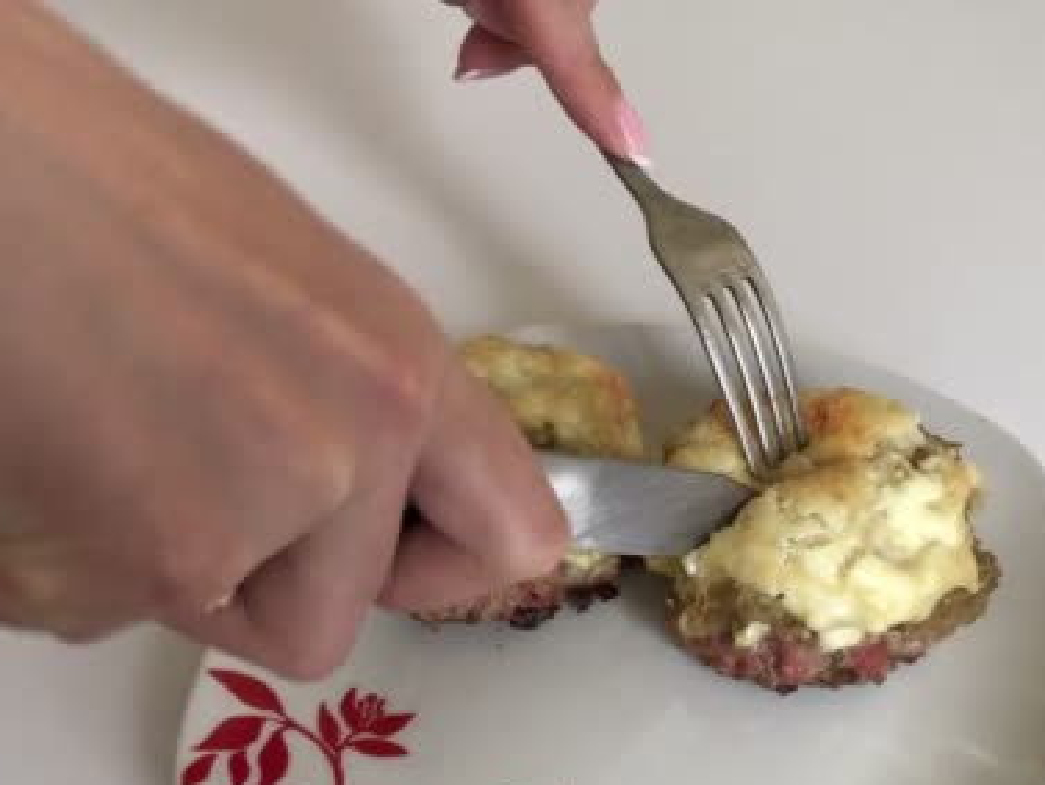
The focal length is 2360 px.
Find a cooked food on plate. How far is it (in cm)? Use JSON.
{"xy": [832, 550], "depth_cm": 51.7}
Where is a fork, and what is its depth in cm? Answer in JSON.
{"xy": [727, 317], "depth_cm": 54.4}
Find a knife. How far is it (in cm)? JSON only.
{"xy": [641, 503], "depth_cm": 50.6}
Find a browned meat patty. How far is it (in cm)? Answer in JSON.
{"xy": [799, 642], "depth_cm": 51.5}
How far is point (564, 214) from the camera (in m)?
0.642
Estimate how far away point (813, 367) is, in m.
0.576
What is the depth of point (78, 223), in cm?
33.3
